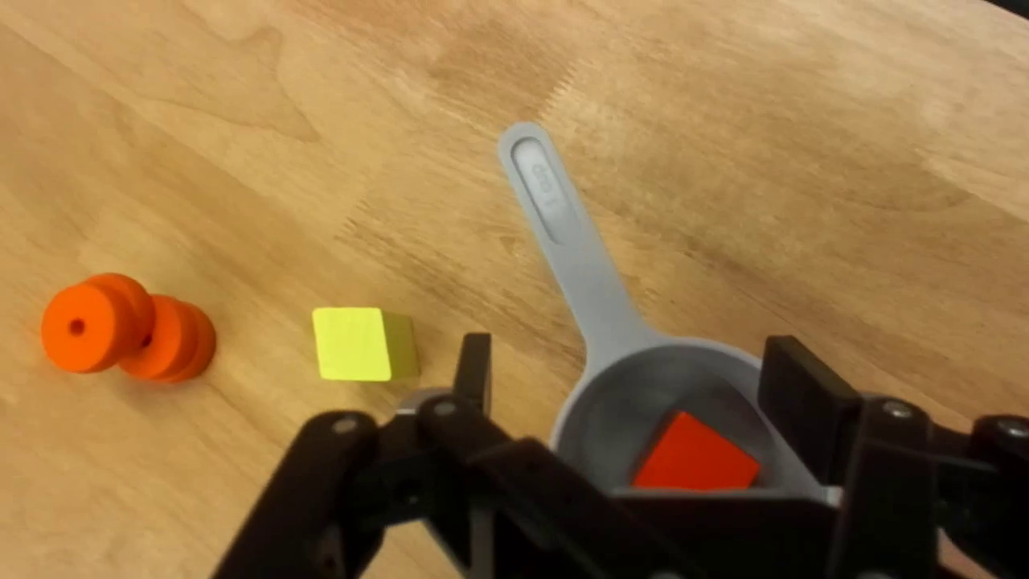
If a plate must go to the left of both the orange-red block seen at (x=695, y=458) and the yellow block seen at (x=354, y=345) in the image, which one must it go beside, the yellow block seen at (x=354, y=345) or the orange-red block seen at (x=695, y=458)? the yellow block
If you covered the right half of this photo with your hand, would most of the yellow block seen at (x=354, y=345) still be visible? yes
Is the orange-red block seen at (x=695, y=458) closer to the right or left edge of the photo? right
